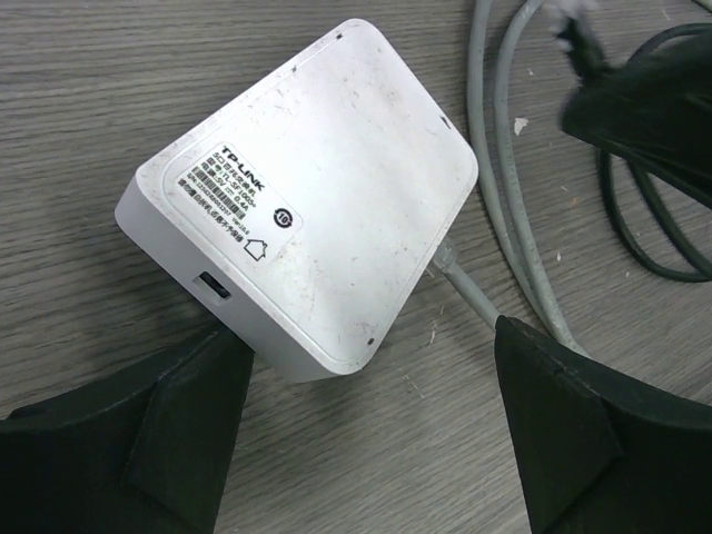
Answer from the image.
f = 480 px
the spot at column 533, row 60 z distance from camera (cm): 22
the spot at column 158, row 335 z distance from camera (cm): 15
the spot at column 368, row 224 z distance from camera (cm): 13
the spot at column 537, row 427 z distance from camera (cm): 11
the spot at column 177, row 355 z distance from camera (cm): 11
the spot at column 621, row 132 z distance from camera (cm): 14
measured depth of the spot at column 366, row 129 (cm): 14
